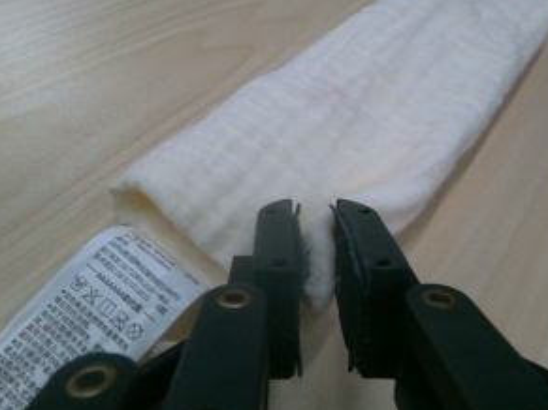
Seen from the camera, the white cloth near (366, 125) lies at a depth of 143 mm.
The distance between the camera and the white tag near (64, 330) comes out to 99 mm.
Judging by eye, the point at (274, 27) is 190 mm from the camera.
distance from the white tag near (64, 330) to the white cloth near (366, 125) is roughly 111 mm
